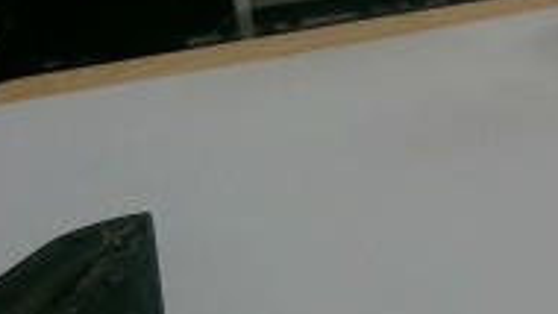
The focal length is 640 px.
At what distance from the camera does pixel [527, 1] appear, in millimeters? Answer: 563
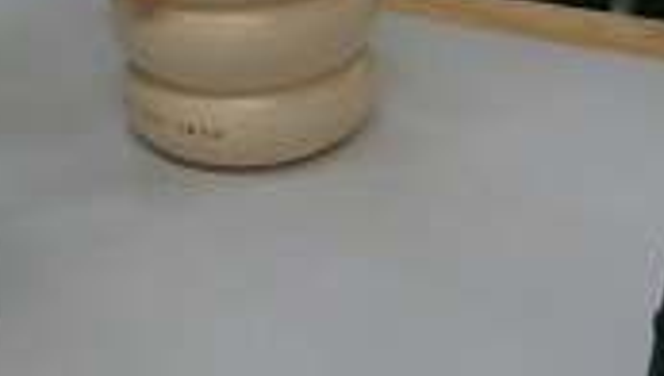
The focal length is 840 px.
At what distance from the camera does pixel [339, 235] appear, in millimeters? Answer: 282
